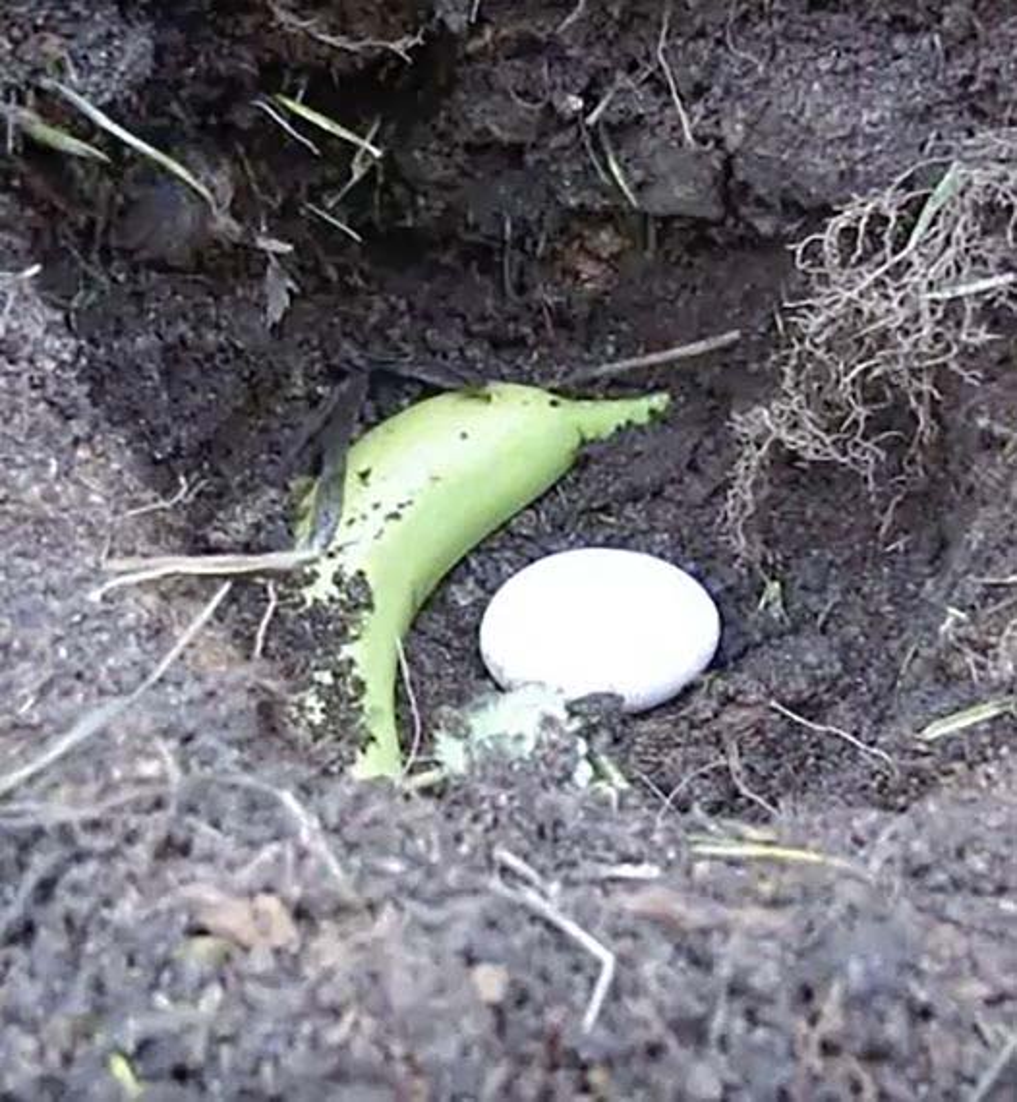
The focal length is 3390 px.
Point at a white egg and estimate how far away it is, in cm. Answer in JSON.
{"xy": [600, 627], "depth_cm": 80.7}
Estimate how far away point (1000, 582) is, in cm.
79.5
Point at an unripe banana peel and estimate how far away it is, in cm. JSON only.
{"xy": [434, 526], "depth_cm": 87.1}
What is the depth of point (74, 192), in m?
0.842
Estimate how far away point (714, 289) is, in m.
0.903
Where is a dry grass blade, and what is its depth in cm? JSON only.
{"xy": [202, 567], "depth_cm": 76.5}
